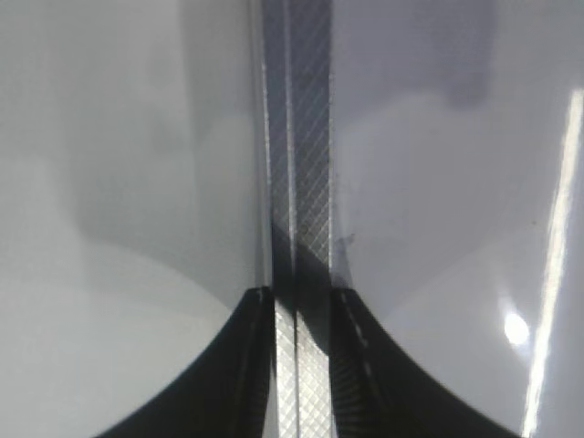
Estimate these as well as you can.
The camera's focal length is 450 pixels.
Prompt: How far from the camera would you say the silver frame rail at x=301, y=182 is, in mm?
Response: 117 mm

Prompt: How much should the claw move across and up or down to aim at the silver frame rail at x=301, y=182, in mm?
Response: 0 mm to the right; 36 mm up

